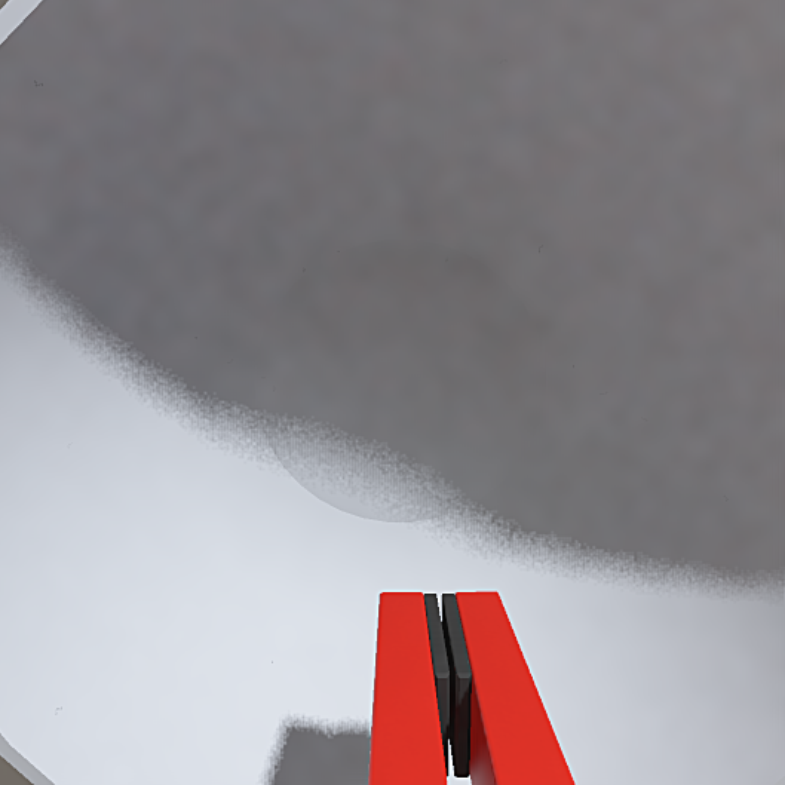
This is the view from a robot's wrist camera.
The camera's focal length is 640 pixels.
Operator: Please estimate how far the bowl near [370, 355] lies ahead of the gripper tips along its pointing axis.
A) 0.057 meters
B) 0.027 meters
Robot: A
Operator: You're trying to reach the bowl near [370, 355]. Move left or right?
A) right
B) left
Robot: B
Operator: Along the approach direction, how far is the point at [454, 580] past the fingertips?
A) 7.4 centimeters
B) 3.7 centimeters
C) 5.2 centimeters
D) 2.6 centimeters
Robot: C
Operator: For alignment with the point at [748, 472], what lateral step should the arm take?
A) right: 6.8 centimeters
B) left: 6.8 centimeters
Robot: A
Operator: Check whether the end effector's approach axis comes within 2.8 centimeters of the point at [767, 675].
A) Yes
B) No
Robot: B
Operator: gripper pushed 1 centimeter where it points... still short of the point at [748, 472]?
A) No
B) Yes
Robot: B
